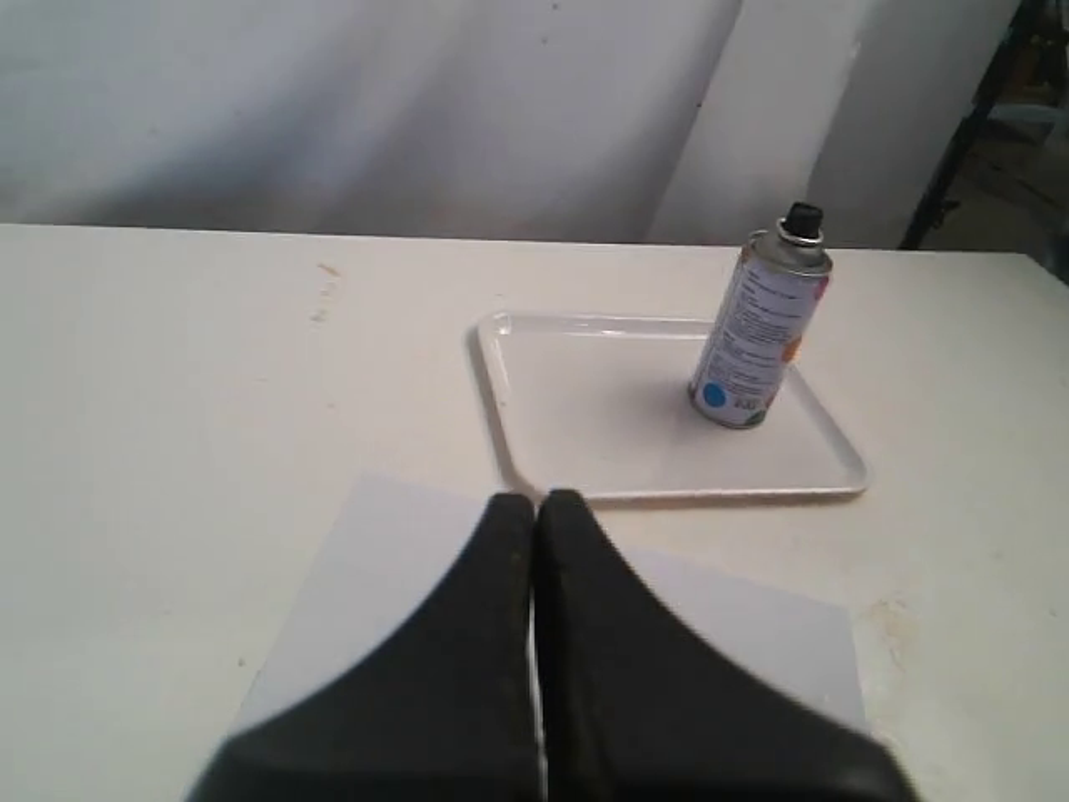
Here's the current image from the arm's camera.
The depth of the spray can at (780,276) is 0.532 m.
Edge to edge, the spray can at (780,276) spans 0.056 m.
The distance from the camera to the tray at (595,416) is 0.583 m.
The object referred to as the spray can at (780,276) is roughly 0.163 m long.
